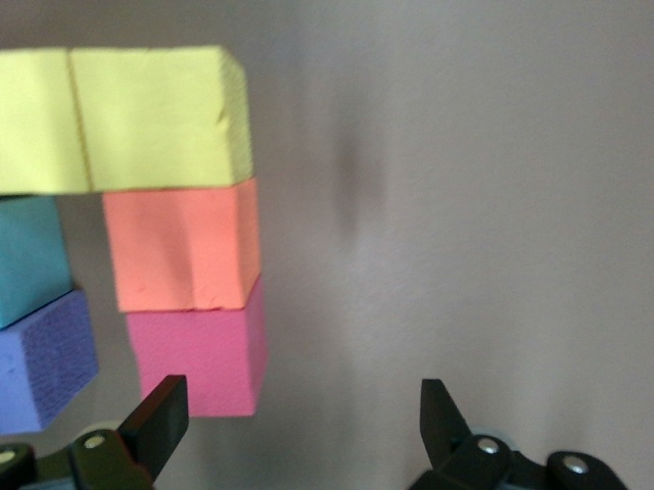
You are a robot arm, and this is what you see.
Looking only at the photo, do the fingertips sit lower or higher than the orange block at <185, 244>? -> In the photo, the fingertips appear lower than the orange block at <185, 244>.
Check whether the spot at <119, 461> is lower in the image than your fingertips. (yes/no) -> Yes.
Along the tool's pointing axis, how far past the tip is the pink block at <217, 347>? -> 4 cm in the pointing direction.
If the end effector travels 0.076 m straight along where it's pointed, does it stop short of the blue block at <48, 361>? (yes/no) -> no
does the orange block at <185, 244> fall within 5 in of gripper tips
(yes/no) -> yes
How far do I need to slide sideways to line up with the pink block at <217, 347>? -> It's 5 cm left.
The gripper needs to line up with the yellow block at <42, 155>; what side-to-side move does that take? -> About 11 cm left.
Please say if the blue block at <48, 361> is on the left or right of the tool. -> Left, I think.
